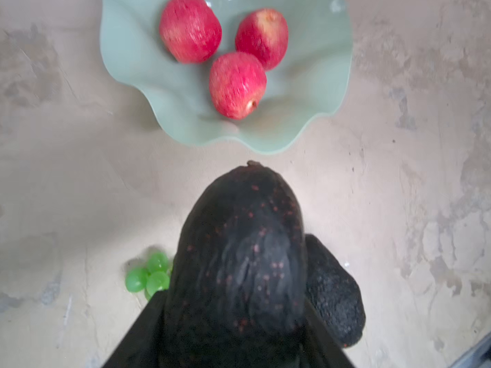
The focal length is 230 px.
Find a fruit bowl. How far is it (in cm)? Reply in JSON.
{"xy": [307, 82], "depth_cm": 24.1}
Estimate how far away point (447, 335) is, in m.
0.258
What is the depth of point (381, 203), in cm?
27.0
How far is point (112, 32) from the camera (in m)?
0.185
